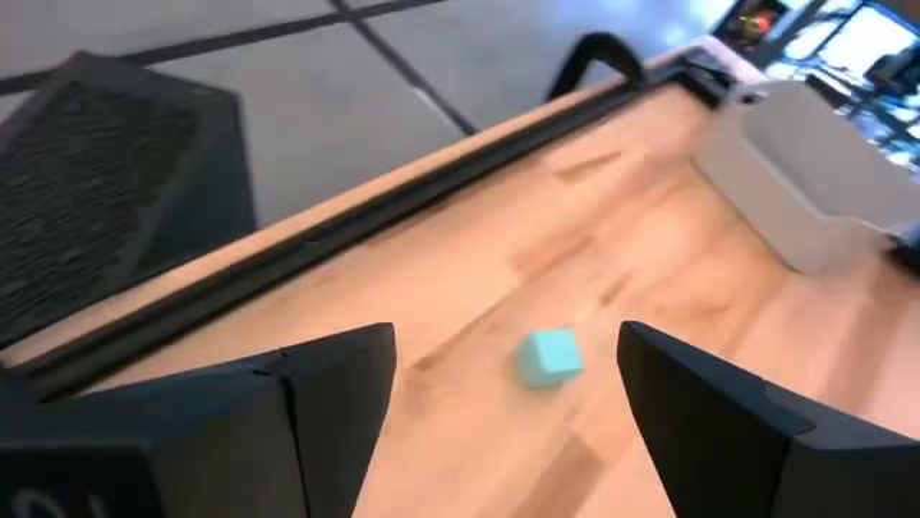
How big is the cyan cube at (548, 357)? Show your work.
Real span: about 4.0 cm
Opposite edges: (519, 362), (579, 352)
Span in the image = sqrt((579 - 519)^2 + (362 - 352)^2) = 61 px
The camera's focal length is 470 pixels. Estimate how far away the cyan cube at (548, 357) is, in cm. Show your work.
Depth = focal length * real span / span in the image = 470 * 4.0 / 61 = 30.8 cm
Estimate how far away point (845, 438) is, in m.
0.06
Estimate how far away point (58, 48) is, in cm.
144.1
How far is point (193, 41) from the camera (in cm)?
161.0
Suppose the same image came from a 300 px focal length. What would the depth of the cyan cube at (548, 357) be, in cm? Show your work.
Depth = focal length * real span / span in the image = 300 * 4.0 / 61 = 19.7 cm
